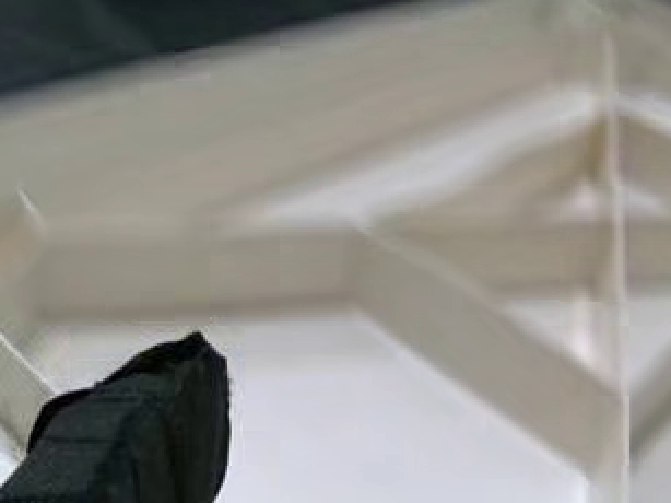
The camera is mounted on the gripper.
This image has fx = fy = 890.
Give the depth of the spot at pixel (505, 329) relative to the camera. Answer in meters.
0.259 meters
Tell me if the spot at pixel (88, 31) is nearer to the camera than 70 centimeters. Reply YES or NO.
YES
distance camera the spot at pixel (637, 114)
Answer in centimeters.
43.9 centimeters
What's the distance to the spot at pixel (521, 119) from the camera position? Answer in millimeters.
431 millimeters
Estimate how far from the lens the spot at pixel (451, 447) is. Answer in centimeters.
24.3 centimeters
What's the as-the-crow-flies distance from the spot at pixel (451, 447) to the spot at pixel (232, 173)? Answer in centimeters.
15.6 centimeters
